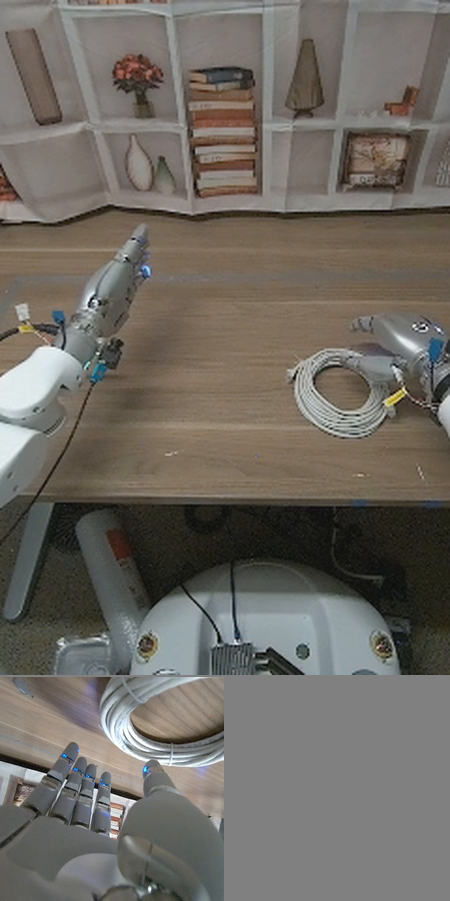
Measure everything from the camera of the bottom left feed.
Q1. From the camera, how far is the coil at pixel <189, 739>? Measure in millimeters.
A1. 172 millimeters.

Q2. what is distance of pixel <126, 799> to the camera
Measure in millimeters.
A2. Roughly 663 millimeters.

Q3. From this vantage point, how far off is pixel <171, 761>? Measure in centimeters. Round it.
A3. Maybe 18 centimeters.

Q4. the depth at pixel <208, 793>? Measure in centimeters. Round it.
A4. Its depth is about 38 centimeters.

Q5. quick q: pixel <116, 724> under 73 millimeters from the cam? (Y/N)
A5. N

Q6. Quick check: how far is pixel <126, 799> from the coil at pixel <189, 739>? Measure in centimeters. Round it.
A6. I get 50 centimeters.

